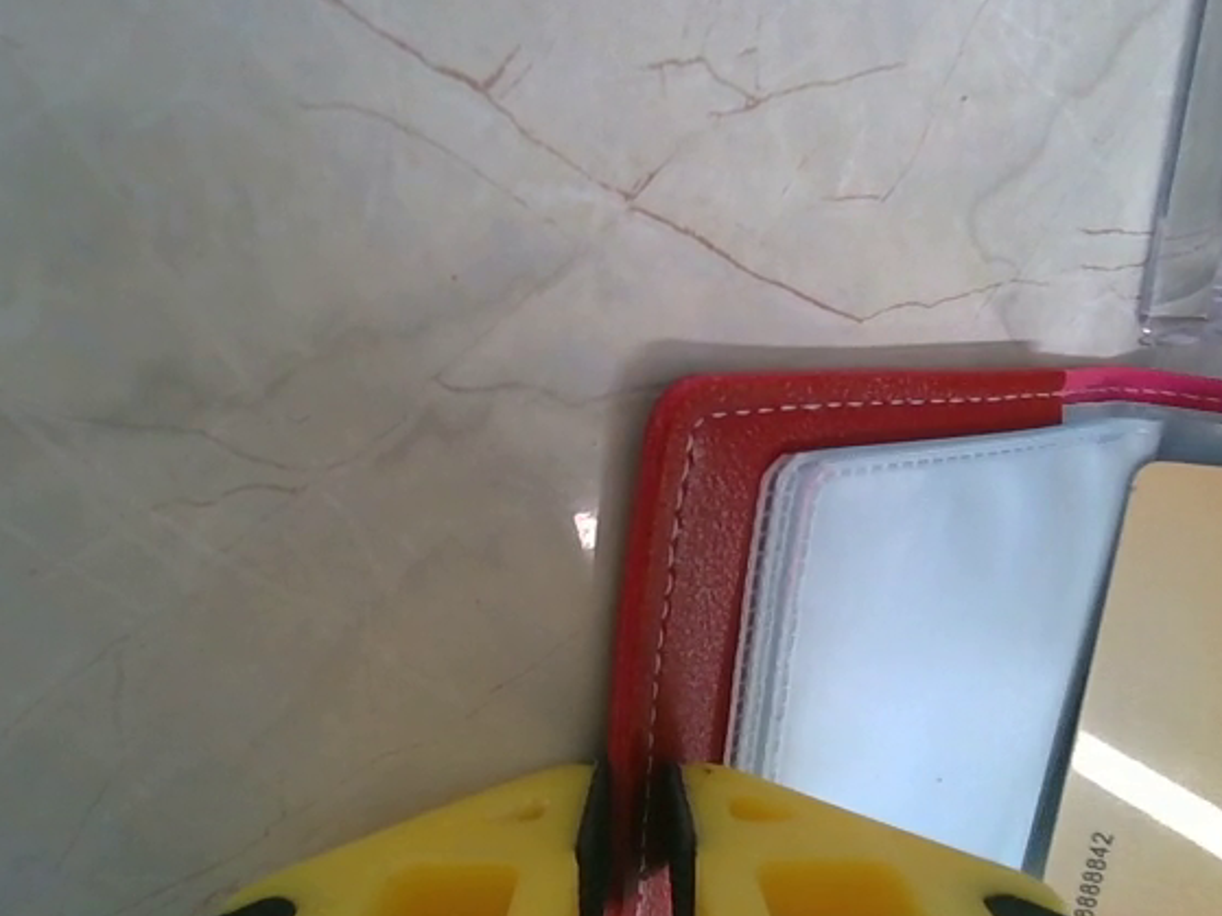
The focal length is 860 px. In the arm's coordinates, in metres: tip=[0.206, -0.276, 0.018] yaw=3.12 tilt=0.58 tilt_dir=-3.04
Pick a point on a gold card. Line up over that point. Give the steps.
Gold card: pixel (1220, 700)
Where the gripper would land: (637, 808)
Offset right in the image ≈ 0.078 m
Offset up in the image ≈ -0.003 m
Image right, in the arm's axes = (cos(yaw), sin(yaw)) = (cos(3.12), sin(3.12)) = (-1.000, 0.022)
Image up, in the arm's axes = (-sin(yaw), cos(yaw)) = (-0.022, -1.000)
Move = offset right × image right + offset up × image up = 0.078 × (-1.000, 0.022) + (-0.003) × (-0.022, -1.000) = (-0.078, 0.005) m
Target = tip + move = (0.206, -0.276) + (-0.078, 0.005) = (0.128, -0.271) m
Length of the move = √((-0.078)² + 0.005²) = 0.078 m
Lined up already (within 0.02 m)? 0.078 ≥ 0.02, so no
